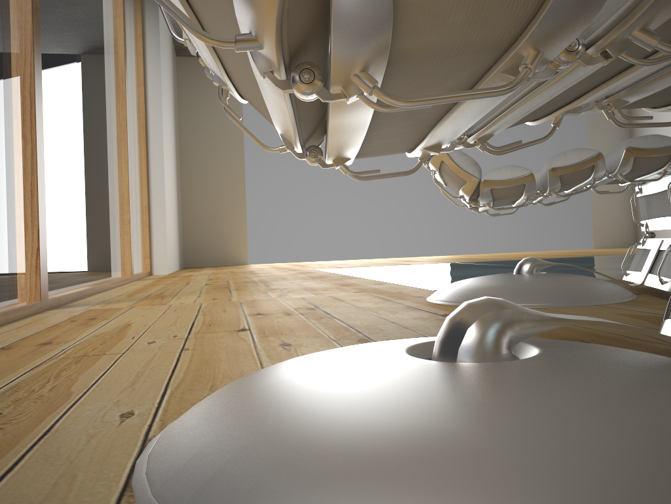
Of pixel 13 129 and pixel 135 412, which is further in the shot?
pixel 13 129

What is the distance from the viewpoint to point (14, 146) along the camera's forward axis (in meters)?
1.65

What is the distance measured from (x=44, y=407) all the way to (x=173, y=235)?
4.86 meters

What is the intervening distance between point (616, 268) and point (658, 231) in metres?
5.42

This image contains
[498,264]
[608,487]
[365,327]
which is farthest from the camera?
[498,264]

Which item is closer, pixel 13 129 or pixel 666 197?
pixel 666 197

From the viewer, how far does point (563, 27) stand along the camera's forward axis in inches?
11.7

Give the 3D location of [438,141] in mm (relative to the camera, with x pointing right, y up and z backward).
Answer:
(105, 94, -588)

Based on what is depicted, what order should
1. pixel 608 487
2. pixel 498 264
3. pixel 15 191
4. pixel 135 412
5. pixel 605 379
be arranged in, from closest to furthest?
1. pixel 608 487
2. pixel 605 379
3. pixel 135 412
4. pixel 15 191
5. pixel 498 264

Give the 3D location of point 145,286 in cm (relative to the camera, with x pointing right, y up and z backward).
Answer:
(-97, -27, -297)

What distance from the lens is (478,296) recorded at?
1.44 metres

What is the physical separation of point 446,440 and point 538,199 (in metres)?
1.41

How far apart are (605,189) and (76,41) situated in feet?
23.4

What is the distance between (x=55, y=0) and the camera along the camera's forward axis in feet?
7.00

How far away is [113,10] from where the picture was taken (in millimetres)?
3388

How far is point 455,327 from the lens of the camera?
1.56ft

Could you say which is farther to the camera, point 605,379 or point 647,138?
point 647,138

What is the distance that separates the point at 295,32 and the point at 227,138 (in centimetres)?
670

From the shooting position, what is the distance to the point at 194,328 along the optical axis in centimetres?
123

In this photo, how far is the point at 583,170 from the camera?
52.7 inches

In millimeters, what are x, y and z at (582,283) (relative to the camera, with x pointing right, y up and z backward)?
(613, -120, -1438)

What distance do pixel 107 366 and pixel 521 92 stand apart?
68 cm

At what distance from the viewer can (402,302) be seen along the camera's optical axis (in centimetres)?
159
